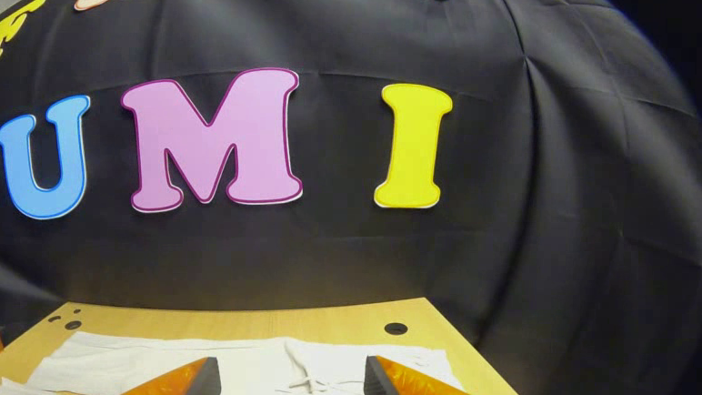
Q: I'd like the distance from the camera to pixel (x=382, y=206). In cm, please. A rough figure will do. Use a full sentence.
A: Pixel (x=382, y=206) has a depth from the camera of 60 cm.
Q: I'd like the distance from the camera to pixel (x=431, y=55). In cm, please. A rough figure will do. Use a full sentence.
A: Pixel (x=431, y=55) has a depth from the camera of 54 cm.
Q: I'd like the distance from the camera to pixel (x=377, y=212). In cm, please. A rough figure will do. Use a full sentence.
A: Pixel (x=377, y=212) has a depth from the camera of 60 cm.
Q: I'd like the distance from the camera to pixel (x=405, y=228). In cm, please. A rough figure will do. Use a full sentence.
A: Pixel (x=405, y=228) has a depth from the camera of 63 cm.
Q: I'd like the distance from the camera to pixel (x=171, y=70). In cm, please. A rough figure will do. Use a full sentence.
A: Pixel (x=171, y=70) has a depth from the camera of 40 cm.
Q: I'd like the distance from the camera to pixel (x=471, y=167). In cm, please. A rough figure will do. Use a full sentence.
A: Pixel (x=471, y=167) has a depth from the camera of 64 cm.
